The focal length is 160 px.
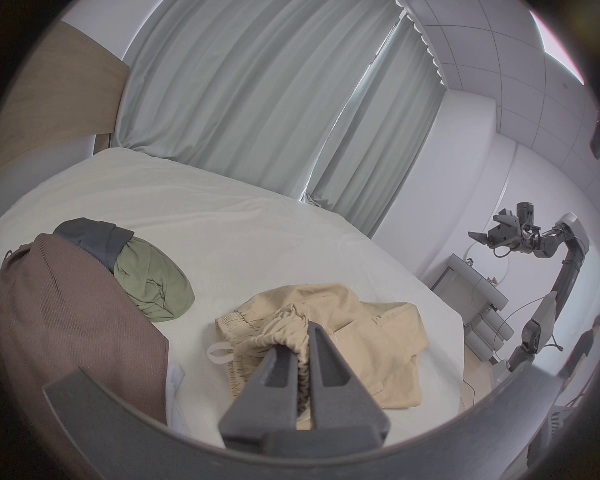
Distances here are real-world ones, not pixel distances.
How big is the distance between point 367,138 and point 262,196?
1.137 m

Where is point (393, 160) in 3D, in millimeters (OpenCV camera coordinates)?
(1067, -915, 1579)

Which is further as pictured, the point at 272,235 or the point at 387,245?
the point at 387,245

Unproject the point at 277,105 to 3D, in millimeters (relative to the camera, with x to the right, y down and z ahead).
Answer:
(-147, -879, 862)

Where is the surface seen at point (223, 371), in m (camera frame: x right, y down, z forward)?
(-0.091, 0.157, 0.149)

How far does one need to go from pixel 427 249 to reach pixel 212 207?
225.1 cm

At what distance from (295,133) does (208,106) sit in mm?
607

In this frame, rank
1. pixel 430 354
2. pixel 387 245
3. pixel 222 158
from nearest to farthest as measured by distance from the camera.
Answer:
pixel 430 354, pixel 222 158, pixel 387 245

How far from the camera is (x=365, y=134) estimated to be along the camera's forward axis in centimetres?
123.9

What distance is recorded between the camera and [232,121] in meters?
0.818

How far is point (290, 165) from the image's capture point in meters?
1.176

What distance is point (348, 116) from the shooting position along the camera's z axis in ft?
3.600

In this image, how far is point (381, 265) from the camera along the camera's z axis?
805mm

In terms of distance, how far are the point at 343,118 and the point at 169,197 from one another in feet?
4.403

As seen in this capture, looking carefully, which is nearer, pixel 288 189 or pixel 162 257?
pixel 162 257

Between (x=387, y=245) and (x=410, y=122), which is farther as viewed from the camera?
(x=387, y=245)

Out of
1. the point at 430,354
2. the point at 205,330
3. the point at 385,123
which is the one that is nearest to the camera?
the point at 205,330

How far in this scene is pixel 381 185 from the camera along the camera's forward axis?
1.718 m

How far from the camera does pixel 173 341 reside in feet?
0.479

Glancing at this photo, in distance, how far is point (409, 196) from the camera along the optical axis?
1.851 metres

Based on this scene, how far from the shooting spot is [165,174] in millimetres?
539

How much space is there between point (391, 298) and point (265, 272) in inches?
17.96

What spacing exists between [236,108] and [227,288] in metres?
1.063
